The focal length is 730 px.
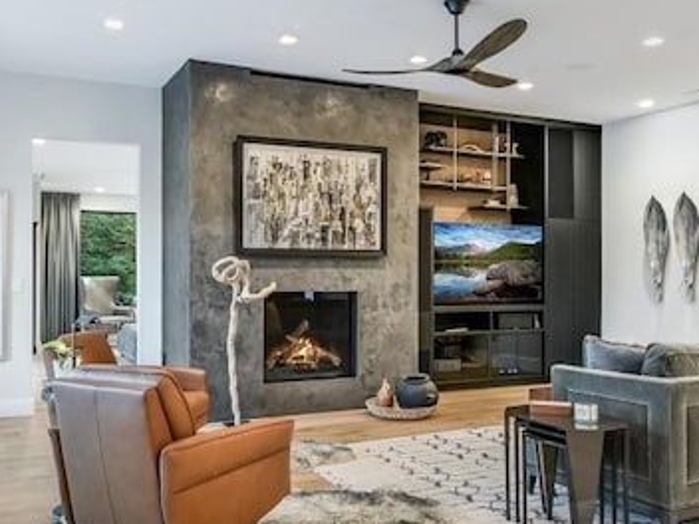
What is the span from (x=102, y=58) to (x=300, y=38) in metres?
1.72

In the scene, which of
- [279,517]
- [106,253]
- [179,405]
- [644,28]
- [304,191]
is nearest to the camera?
[179,405]

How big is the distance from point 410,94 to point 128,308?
736 cm

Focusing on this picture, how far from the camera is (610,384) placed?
370cm

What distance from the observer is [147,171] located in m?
6.80

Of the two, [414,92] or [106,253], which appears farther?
[106,253]

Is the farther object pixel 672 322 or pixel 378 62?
pixel 672 322

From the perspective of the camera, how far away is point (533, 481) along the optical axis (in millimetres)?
4161

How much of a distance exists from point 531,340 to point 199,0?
5469 mm

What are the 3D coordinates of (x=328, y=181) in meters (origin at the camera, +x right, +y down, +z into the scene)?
(-0.19, -0.73, 6.60)

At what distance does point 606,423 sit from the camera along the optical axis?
3445 millimetres

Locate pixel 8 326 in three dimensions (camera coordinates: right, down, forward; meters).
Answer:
(-2.99, 0.57, 6.29)

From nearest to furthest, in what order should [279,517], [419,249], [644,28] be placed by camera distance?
[279,517] < [644,28] < [419,249]

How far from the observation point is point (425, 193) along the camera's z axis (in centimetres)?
818

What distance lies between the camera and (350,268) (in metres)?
6.76

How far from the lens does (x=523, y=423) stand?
374cm

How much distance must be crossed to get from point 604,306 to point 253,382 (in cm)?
465

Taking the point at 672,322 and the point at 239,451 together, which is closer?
the point at 239,451

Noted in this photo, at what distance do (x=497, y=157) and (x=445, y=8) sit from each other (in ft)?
12.7

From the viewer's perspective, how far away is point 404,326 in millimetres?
7027

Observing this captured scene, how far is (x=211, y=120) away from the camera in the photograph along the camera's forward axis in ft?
20.2

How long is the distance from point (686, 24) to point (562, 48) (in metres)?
0.89

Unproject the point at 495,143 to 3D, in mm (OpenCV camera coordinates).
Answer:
(1679, -1360, 8460)
